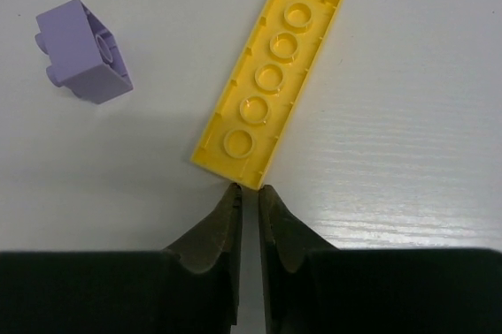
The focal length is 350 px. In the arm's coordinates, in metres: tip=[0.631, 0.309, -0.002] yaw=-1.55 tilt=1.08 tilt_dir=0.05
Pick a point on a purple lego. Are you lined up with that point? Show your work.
Purple lego: pixel (88, 65)
Spot straight below the gripper: (250, 193)
Gap right in the picture ≈ -0.060 m
Gap up in the picture ≈ 0.047 m
Picture right, in the arm's axes = (cos(yaw), sin(yaw)) = (cos(-1.55), sin(-1.55)) = (0.021, -1.000)
Picture up, in the arm's axes = (-sin(yaw), cos(yaw)) = (1.000, 0.021)
Move = gap right × picture right + gap up × picture up = -0.060 × (0.021, -1.000) + 0.047 × (1.000, 0.021) = (0.046, 0.061) m
New position = tip + move = (0.631, 0.309) + (0.046, 0.061) = (0.677, 0.370) m
Length of the move = √(0.046² + 0.061²) = 0.076 m
Lined up (within 0.02 m)? 0.076 ≥ 0.02, so no
